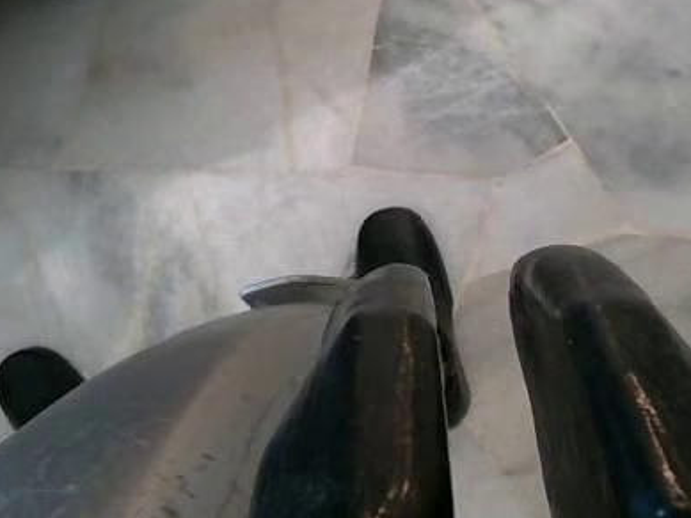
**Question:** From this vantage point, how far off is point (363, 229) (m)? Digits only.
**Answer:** 0.641

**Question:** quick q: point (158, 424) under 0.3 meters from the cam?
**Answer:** Yes.

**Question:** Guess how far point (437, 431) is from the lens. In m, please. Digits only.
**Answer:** 0.062

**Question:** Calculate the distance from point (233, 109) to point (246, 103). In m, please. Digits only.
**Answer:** 0.012

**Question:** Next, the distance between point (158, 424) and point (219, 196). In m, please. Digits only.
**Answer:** 0.532

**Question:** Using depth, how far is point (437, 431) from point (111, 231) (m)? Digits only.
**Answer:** 0.630

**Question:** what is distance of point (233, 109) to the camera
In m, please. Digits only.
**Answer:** 0.649

